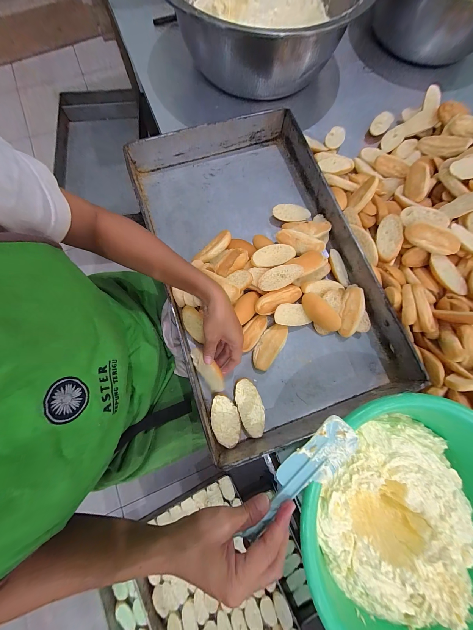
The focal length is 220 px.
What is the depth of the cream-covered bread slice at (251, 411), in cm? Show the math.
Opposite edges: (241, 378), (259, 438)
Actual span ≈ 10.8 cm
Apparent span = √((259 − 241)² + (438 − 378)²) = 63 px
Depth = focal length × actual span / apparent span = 220 × 10.8 / 63 = 37.7 cm
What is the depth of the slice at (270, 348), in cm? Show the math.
Opposite edges: (282, 325), (256, 369)
Actual span ≈ 9.6 cm
Apparent span = √((282 − 256)² + (369 − 325)²) = 51 px
Depth = focal length × actual span / apparent span = 220 × 9.6 / 51 = 41.4 cm
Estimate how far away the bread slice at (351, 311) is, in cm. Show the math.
Opposite edges: (354, 285), (345, 337)
Actual span ≈ 10.1 cm
Apparent span = √((354 − 345)² + (337 − 285)²) = 53 px
Depth = focal length × actual span / apparent span = 220 × 10.1 / 53 = 41.9 cm
